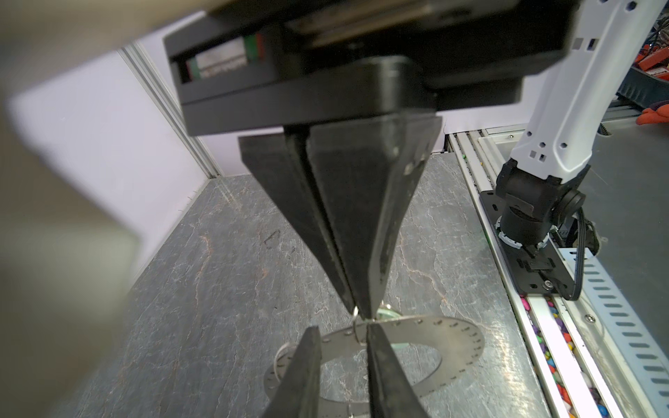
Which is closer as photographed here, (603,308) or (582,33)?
(582,33)

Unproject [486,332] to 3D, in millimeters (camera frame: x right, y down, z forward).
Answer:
(196, 157, 310)

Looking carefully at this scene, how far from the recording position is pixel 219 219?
589 mm

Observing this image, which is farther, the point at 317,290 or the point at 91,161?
the point at 91,161

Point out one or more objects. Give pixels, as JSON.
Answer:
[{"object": "small wire ring", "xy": [354, 324]}]

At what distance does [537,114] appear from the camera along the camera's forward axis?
0.26 m

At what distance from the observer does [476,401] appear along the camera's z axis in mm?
268

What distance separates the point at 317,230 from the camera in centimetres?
7.3

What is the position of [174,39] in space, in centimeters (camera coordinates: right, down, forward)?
(-4.6, -4.4, 6.6)

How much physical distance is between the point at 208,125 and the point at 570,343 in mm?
433

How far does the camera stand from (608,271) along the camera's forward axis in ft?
1.07

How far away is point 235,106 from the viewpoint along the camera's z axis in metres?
0.06

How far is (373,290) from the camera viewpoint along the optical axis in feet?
0.28

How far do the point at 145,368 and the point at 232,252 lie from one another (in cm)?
21.5

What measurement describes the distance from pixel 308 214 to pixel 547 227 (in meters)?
0.40

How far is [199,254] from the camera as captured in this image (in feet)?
1.71

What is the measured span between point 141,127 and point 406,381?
2.480 feet

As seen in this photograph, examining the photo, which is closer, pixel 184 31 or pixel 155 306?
pixel 184 31
